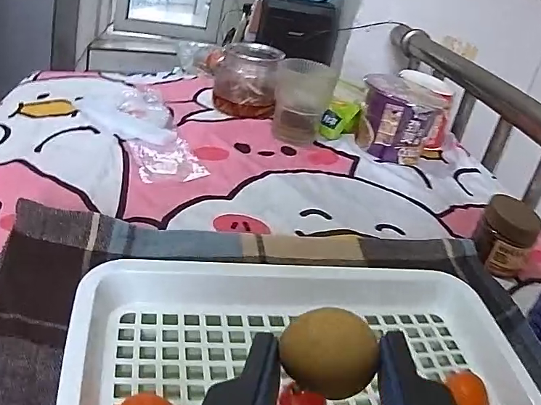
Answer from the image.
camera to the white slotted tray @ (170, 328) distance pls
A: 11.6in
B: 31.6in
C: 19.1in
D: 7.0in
A: 11.6in
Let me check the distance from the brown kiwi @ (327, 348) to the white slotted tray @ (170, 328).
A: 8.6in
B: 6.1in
A: 8.6in
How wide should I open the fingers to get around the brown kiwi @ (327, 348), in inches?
1.0in
